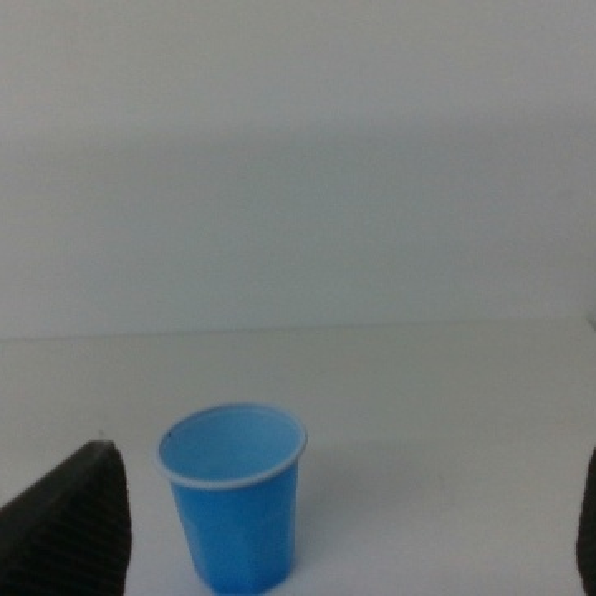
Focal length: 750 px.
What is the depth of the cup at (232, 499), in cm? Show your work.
True span ≈ 5.6 cm
Opposite edges: (176, 499), (295, 499)
Apparent span = 295 - 176 = 119 px
Depth = focal length * true span / apparent span = 750 * 5.6 / 119 = 35.3 cm
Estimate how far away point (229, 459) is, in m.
0.383
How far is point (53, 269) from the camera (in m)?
0.646
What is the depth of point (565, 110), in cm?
58.9
